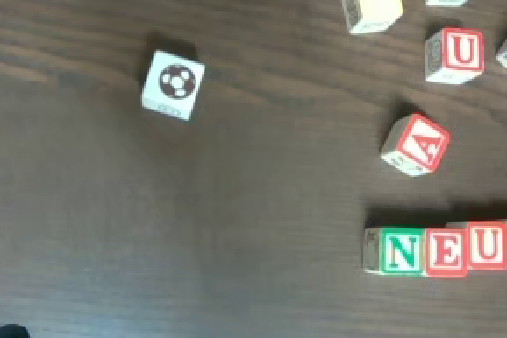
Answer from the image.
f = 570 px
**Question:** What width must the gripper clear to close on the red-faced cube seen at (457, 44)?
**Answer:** 3.9 cm

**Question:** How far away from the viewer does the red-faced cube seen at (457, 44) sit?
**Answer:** 38.9 cm

